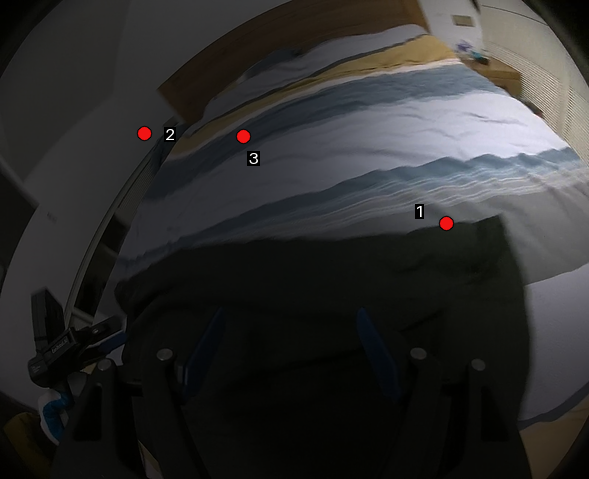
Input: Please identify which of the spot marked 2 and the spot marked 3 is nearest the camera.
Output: spot marked 3
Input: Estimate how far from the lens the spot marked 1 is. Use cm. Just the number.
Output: 27.1
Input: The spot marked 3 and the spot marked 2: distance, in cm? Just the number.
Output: 148.8
